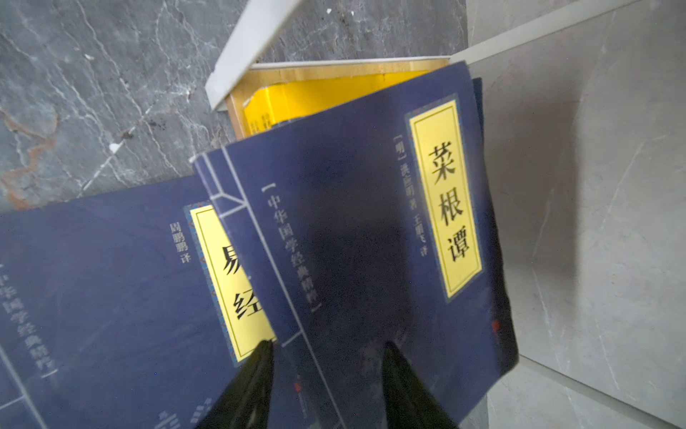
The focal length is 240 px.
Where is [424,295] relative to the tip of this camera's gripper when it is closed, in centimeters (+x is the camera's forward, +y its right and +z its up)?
(2.7, 5.0, 1.2)

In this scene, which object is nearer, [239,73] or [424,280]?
[239,73]

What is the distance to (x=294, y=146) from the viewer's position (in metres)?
0.083

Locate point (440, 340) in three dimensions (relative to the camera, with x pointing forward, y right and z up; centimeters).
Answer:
(12.9, 6.1, -6.3)

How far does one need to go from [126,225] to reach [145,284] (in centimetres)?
2.8

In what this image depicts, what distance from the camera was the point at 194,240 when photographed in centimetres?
12.9

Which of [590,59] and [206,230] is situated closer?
[206,230]

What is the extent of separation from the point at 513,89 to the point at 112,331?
421mm

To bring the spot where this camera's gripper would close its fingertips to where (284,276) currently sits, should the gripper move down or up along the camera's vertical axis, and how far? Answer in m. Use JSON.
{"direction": "up", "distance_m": 0.030}

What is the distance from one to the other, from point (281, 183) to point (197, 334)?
0.106m

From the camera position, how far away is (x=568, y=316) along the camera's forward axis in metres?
0.319

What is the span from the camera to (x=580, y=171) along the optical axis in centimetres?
27.1

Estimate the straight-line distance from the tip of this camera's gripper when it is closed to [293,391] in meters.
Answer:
0.104

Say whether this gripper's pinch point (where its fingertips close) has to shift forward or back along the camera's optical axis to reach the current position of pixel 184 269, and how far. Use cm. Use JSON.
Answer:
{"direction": "forward", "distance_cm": 3.4}

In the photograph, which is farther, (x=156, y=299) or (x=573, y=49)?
(x=573, y=49)

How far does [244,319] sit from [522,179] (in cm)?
35.9

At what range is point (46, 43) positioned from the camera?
10.2 cm

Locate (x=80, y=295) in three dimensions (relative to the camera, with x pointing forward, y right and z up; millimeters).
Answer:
(106, -109, -33)

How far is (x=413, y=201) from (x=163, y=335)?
0.466ft

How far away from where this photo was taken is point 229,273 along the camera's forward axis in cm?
14.0

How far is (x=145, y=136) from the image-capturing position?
4.85 inches

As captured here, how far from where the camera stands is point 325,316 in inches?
3.73

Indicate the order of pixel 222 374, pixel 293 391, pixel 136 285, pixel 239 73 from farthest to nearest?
pixel 293 391
pixel 222 374
pixel 136 285
pixel 239 73

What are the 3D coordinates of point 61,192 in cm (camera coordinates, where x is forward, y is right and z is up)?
(10.8, -11.9, 0.9)

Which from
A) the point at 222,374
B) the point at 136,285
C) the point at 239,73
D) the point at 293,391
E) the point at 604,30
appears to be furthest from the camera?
the point at 604,30

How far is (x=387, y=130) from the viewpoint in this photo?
0.334ft

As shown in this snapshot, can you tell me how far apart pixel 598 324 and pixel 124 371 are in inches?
18.69
